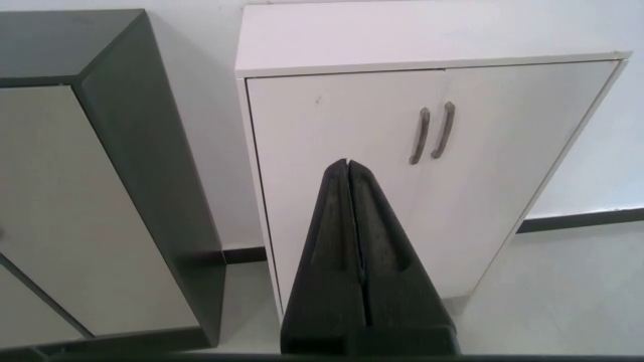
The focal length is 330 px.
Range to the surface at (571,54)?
42.2 centimetres
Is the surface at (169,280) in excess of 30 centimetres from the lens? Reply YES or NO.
YES
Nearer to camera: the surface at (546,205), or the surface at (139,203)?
The surface at (139,203)
